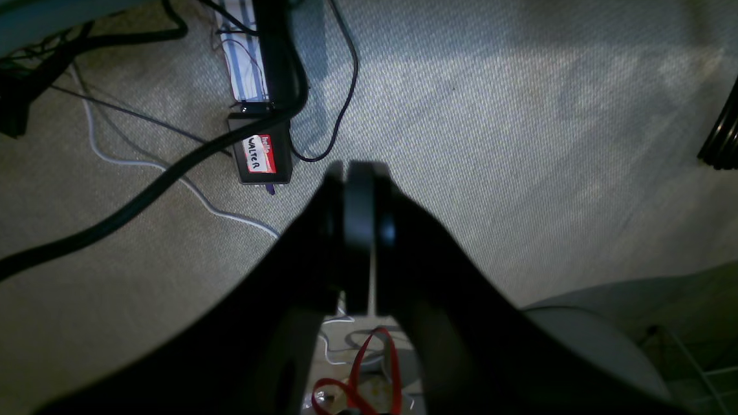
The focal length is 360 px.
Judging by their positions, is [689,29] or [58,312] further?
[58,312]

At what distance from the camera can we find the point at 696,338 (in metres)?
1.20

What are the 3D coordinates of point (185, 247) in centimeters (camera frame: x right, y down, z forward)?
(-40.0, 8.7, 76.5)

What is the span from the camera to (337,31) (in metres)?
0.55

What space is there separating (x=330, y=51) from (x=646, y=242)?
2.928 ft

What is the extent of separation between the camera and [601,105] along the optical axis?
660 mm

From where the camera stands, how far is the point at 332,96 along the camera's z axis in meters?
0.60

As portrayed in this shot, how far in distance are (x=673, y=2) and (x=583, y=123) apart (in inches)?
8.41

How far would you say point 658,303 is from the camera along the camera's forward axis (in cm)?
105.5

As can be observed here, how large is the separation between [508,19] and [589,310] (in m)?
0.88

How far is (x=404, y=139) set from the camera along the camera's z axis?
66.1 centimetres

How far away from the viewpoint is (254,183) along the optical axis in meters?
0.62

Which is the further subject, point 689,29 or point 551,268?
point 551,268

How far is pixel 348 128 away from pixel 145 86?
1.085 feet

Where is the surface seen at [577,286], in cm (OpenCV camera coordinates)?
(57.2, 21.6, 96.7)

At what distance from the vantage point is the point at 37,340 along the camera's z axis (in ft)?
2.93

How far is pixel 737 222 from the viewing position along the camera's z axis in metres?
0.88

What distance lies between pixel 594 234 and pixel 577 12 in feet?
1.71

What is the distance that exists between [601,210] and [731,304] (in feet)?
2.45

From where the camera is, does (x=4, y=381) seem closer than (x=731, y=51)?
No

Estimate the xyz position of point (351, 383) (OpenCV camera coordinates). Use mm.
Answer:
(-52, 516, 1022)
